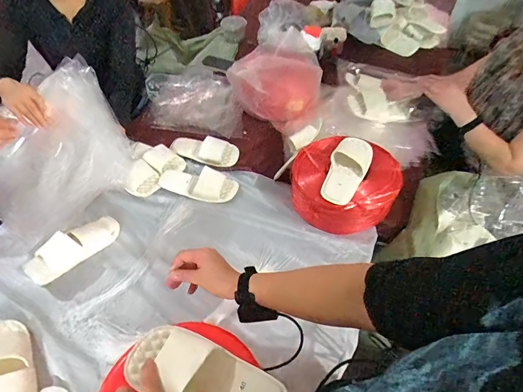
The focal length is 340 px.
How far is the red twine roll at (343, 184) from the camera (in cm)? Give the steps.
Edge pixels: (291, 185), (402, 185)
Physical size across the view ~ 32.8 cm
Apparent size = 402 - 291 = 111 px
Distance = focal length * physical size / apparent size = 340 * 32.8 / 111 = 100.5 cm
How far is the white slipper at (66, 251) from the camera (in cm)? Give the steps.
Edge pixels: (26, 274), (114, 218)
Physical size across the view ~ 27.8 cm
Apparent size = sqrt((114 - 26)**2 + (274 - 218)**2) = 104 px
Distance = focal length * physical size / apparent size = 340 * 27.8 / 104 = 90.9 cm
